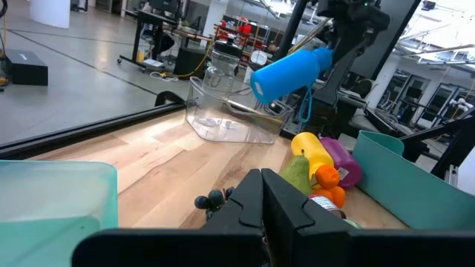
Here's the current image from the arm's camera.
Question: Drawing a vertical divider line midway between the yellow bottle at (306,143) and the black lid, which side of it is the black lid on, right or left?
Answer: left

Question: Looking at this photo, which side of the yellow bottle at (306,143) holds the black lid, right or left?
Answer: left

